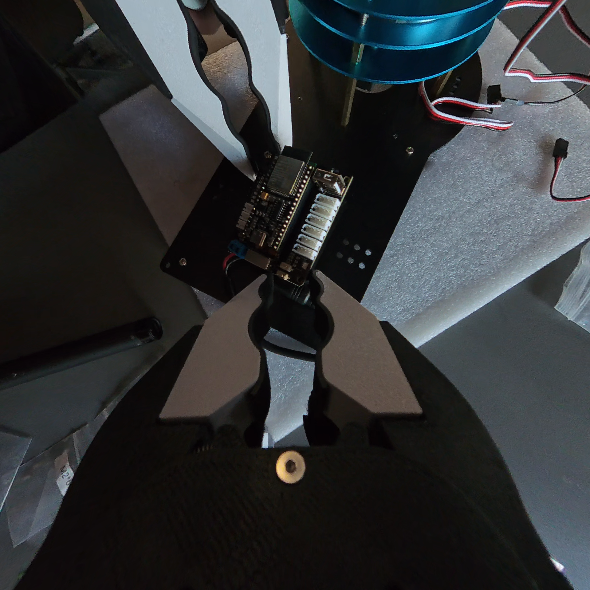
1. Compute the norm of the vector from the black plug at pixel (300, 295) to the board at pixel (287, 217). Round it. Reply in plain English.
5 centimetres or so.
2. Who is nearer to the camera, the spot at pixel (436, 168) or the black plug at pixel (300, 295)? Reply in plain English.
Going with the black plug at pixel (300, 295).
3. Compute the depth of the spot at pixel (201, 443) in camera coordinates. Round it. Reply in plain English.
Somewhere near 6 centimetres.
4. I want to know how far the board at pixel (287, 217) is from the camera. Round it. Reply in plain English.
I'd say 14 centimetres.
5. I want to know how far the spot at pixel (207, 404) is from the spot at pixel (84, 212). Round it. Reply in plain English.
Somewhere around 21 centimetres.
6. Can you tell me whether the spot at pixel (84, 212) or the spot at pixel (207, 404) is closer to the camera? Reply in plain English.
That would be the spot at pixel (207, 404).
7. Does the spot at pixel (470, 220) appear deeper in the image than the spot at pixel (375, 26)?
yes
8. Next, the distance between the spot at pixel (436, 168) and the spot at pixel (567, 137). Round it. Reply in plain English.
Looks like 10 centimetres.
